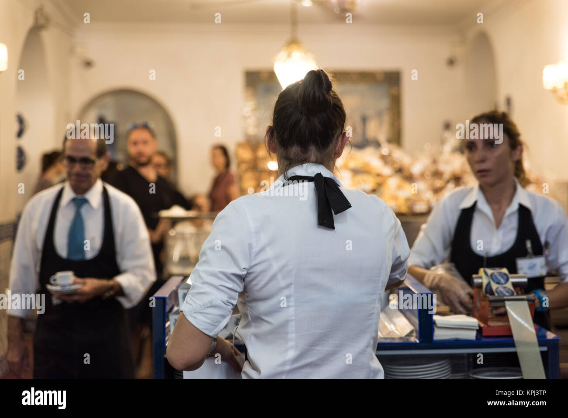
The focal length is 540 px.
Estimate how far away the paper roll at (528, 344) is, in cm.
186.8
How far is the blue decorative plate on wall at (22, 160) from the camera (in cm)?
584.8
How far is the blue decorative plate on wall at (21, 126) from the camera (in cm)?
609.0
